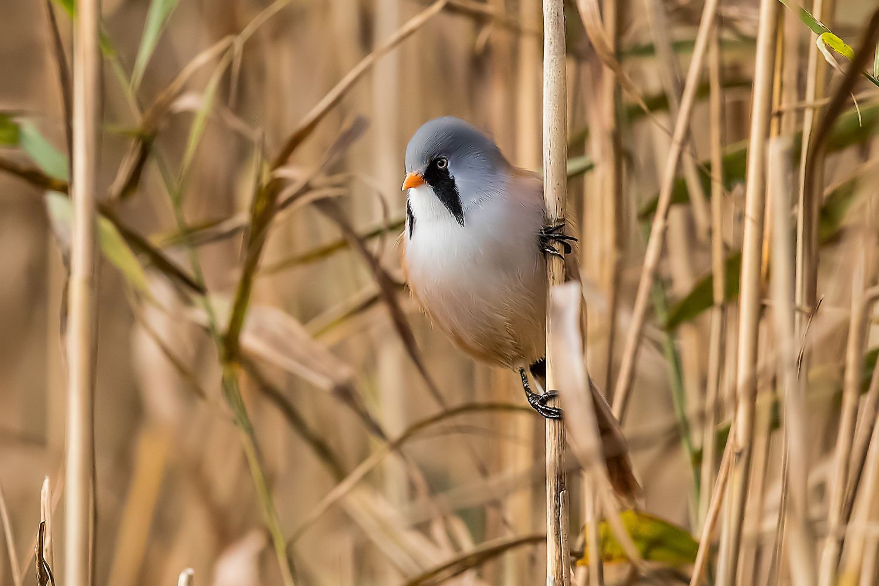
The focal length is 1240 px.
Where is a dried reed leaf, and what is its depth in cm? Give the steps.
Position in the image: (388, 449)
Edges: (290, 538), (518, 405)
Span in pixels = sqrt((518 - 290)^2 + (538 - 405)^2) = 264 px
Real span: about 8.6 cm
Distance from the camera = focal length * real span / span in pixels = 1240 * 8.6 / 264 = 40.4 cm
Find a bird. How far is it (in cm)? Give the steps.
Position in the image: (488, 261)
Edges: (422, 126), (620, 490)
Span in pixels = sqrt((620 - 422)^2 + (490 - 126)^2) = 414 px
Real span: about 12.4 cm
Distance from the camera = focal length * real span / span in pixels = 1240 * 12.4 / 414 = 37.1 cm
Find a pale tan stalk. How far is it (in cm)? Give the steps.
Position in the image: (715, 270)
Edges: (701, 523), (715, 27)
Span in pixels = sqrt((715 - 701)^2 + (523 - 27)^2) = 496 px
Real span: about 15.1 cm
Distance from the camera = focal length * real span / span in pixels = 1240 * 15.1 / 496 = 37.8 cm
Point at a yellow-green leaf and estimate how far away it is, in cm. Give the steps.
Position in the image: (648, 540)
Edges: (599, 537), (698, 545)
Span in pixels = sqrt((698 - 599)^2 + (545 - 537)^2) = 99 px
Real span: about 3.0 cm
Distance from the camera = focal length * real span / span in pixels = 1240 * 3.0 / 99 = 37.6 cm
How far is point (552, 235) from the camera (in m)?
0.35
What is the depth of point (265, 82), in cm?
52.0
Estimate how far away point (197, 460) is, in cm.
51.9
